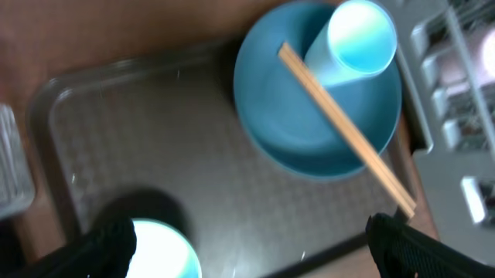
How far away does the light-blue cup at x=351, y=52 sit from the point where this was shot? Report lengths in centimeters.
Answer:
around 30 centimetres
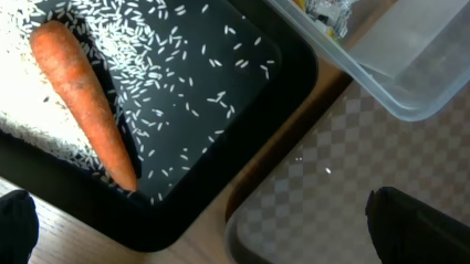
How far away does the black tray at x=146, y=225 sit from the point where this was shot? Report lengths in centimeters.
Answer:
around 28 centimetres
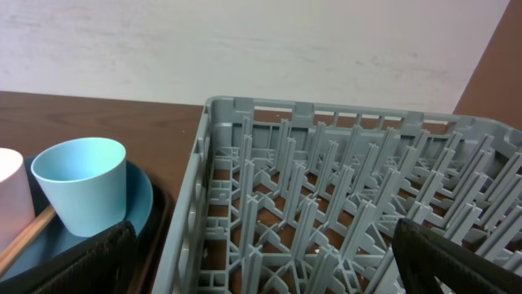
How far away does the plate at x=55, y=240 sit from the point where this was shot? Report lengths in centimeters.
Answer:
around 26 centimetres
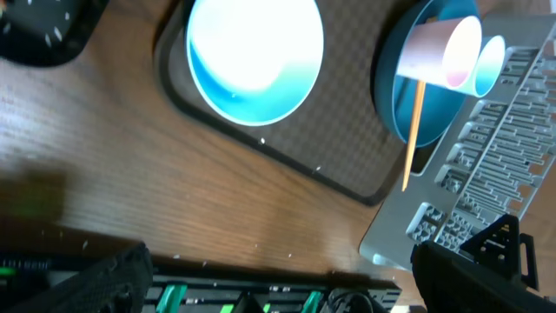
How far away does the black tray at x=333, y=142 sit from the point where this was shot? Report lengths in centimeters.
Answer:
around 37 centimetres
